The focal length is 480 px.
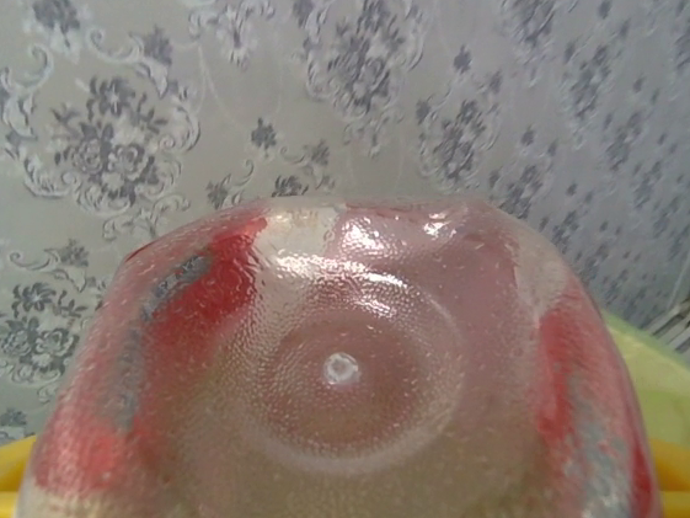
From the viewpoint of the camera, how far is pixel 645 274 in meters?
0.550

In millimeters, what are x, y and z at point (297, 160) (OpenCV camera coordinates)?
(-23, -46, 226)

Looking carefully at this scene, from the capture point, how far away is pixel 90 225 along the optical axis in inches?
7.44

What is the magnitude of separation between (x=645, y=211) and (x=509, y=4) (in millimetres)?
308

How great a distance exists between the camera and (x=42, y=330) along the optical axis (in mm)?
199

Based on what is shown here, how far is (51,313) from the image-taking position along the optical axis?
0.198 m

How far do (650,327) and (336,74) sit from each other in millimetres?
594

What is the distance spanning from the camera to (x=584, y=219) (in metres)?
0.405

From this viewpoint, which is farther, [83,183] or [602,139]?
[602,139]

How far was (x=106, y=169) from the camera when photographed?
0.595 ft

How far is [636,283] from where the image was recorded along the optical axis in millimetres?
549

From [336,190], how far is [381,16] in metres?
0.084

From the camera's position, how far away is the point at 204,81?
0.185 m

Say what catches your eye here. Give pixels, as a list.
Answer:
- clear red-labelled plastic bottle (342, 368)

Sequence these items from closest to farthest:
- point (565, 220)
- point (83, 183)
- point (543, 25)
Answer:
1. point (83, 183)
2. point (543, 25)
3. point (565, 220)

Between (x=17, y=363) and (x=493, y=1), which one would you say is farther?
(x=493, y=1)

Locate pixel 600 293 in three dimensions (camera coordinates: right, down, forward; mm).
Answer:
(267, 36, 506)

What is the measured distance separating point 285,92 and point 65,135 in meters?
0.088
